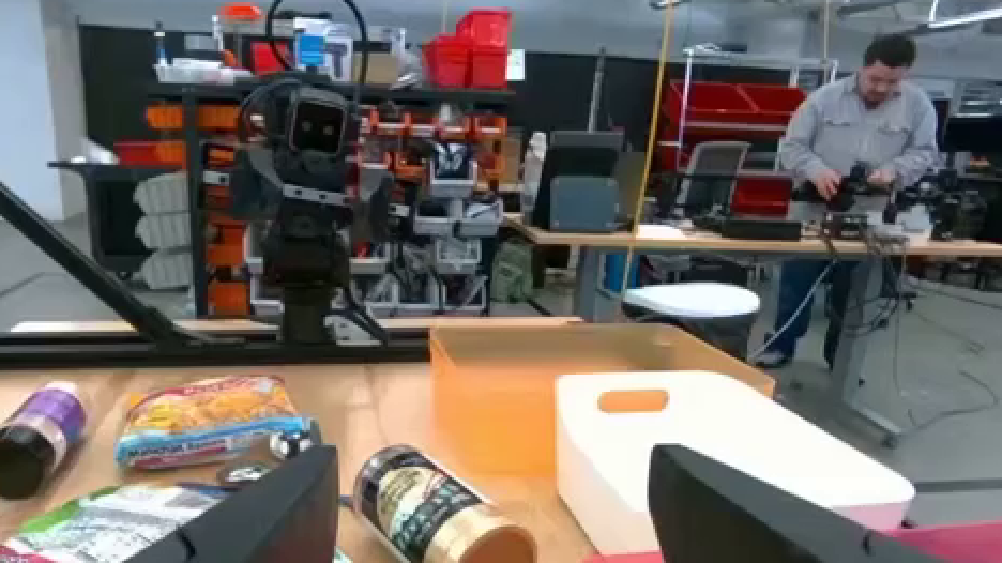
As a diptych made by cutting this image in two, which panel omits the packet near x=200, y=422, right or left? Right
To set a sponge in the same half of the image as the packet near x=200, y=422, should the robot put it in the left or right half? Left
